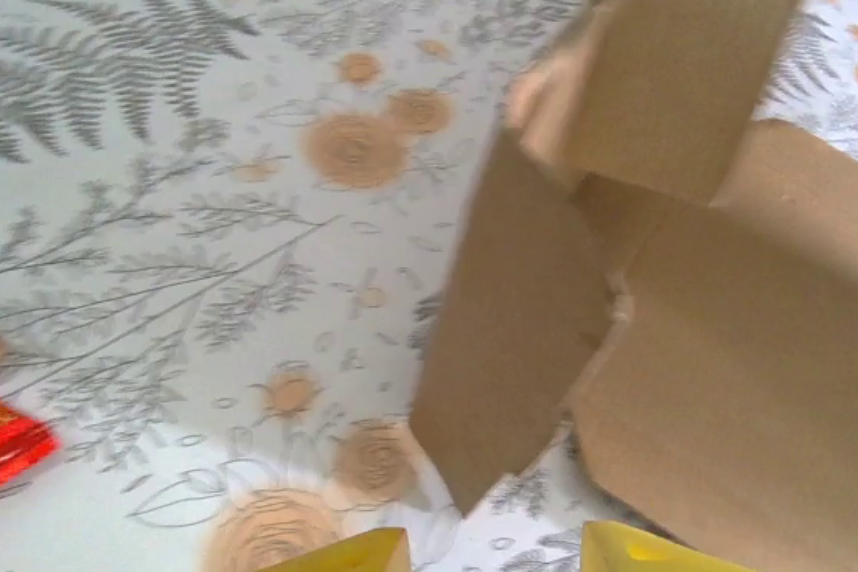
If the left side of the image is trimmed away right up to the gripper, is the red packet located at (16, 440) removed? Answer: yes
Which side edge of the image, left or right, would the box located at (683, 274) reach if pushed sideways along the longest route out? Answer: left
